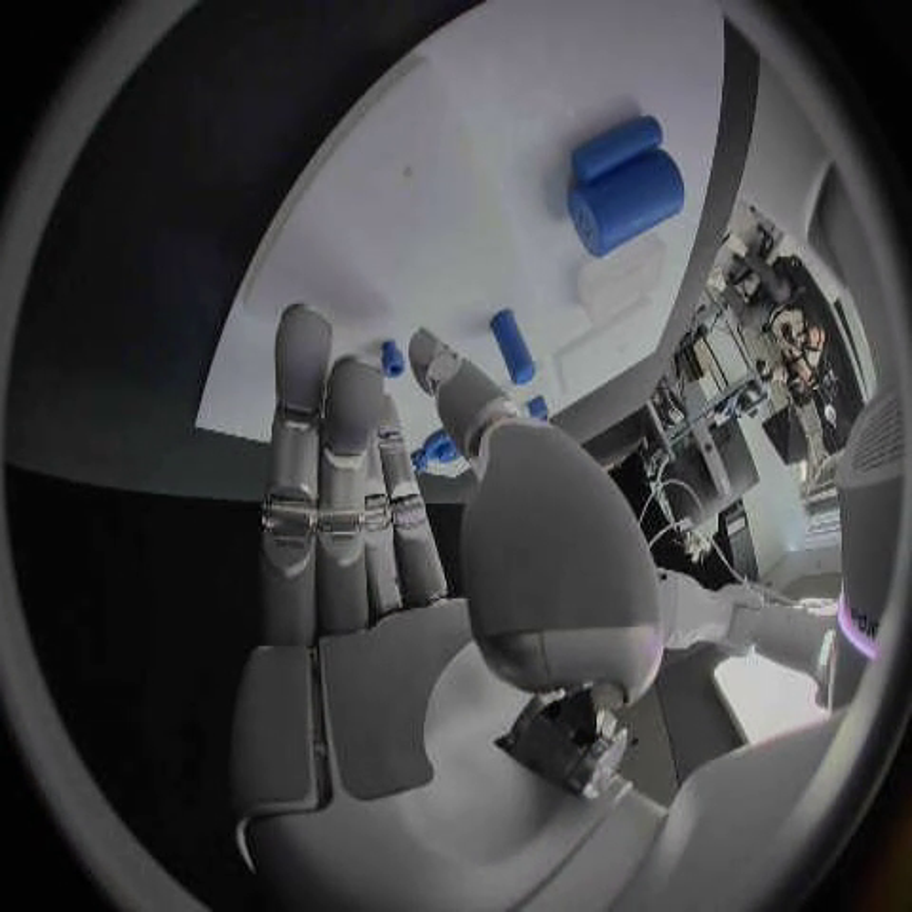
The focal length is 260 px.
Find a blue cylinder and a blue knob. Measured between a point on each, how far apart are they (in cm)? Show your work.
Blue cylinder: at (521, 365), depth ≈ 14.2 cm
Blue knob: at (390, 360), depth ≈ 14.0 cm
Gap across the image ≈ 7.6 cm
Depth gap = 14.2 - 14.0 = 0.2 cm
Distance = √(gap across the image² + depth gap²) = √(7.6² + 0.2²) = 7.6 cm
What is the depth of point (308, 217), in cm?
7.5
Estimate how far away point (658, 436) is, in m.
1.03
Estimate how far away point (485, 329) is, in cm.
17.5
